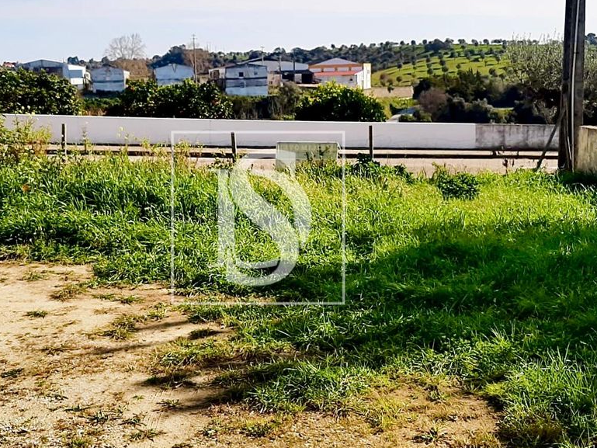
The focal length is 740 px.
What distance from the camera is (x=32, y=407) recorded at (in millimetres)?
4685

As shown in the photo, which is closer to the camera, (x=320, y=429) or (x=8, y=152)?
(x=320, y=429)

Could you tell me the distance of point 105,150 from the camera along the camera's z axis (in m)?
12.7

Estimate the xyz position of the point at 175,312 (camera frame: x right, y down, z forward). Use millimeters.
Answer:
(-1084, 775, 6469)

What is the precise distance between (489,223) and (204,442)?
557 centimetres

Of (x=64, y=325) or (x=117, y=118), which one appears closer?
(x=64, y=325)

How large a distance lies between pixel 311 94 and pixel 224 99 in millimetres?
3471

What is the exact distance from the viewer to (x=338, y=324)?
19.6 feet

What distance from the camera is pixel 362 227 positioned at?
8.59 metres

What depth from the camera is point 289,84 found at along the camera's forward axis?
193 ft

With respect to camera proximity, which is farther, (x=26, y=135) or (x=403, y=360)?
(x=26, y=135)

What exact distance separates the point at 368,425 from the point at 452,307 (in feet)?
6.78

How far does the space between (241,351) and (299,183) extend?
17.7ft

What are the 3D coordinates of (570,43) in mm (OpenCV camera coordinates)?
(5280, -3512, 14757)

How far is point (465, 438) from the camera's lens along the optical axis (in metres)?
4.26

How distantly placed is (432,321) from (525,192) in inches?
227

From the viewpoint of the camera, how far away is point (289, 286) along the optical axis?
7.03 m

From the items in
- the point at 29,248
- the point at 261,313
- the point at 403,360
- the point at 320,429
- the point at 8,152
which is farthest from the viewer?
the point at 8,152

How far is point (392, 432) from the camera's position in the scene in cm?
434

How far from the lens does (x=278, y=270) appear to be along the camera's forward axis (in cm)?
744

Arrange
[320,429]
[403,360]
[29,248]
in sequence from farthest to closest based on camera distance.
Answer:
1. [29,248]
2. [403,360]
3. [320,429]

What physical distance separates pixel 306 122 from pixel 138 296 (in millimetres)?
18434

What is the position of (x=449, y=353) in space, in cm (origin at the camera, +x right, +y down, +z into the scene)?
(107, 92, 535)
